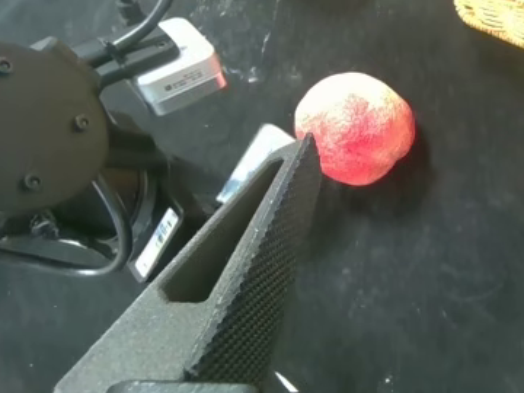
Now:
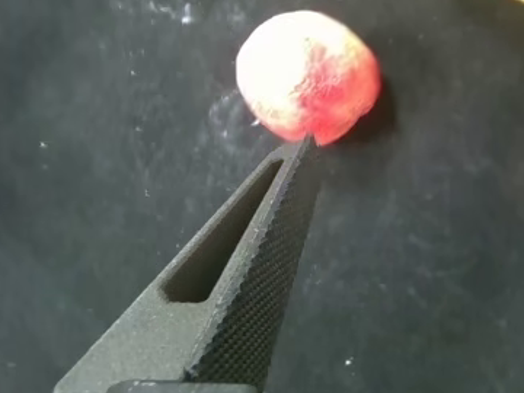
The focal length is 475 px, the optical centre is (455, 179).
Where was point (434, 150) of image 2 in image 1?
[463, 188]
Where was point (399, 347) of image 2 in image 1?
[433, 366]
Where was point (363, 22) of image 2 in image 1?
[400, 79]
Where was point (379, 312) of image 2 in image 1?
[414, 334]
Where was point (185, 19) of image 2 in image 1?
[251, 79]
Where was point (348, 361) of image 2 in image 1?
[387, 379]
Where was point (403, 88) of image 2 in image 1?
[436, 133]
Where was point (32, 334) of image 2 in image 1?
hidden
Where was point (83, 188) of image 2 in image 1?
hidden
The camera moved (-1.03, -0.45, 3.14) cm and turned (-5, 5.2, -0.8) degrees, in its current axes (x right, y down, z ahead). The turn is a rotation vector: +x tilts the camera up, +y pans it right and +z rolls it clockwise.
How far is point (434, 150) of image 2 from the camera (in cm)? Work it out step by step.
Same point in image 1: (463, 188)
Lens distortion: small
With the camera's turn undone = (463, 188) rotated by (5, -5.2, 0.8) degrees = (420, 146)
Shift in x = 420 - 434 = -14 px
Pixels from centre = 420 - 455 = -35 px
Depth = (focal length * move right - pixels from centre * move ahead) / shift = (475 * (-1.03) - (-35) * 3.14) / (-14) = (-489.25 - (-109.9)) / (-14) = -379.35 / (-14) = 27.1 cm
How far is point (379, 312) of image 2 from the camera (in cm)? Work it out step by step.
Same point in image 1: (414, 334)
Lens distortion: small
With the camera's turn undone = (414, 334) rotated by (5, -5.2, 0.8) degrees = (370, 290)
Shift in y = 290 - 312 = -22 px
Pixels from centre = 290 - 179 = 111 px
Depth = (focal length * move down - pixels from centre * move ahead) / shift = (475 * (-0.45) - 111 * 3.14) / (-22) = (-213.75 - 348.54) / (-22) = -562.29 / (-22) = 25.6 cm
